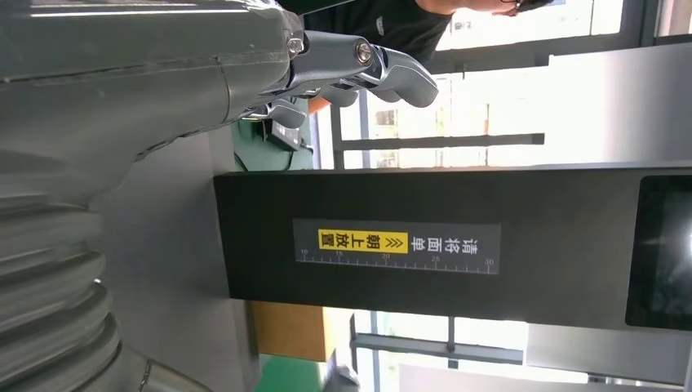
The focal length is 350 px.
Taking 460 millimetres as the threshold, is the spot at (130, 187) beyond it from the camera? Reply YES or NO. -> NO.
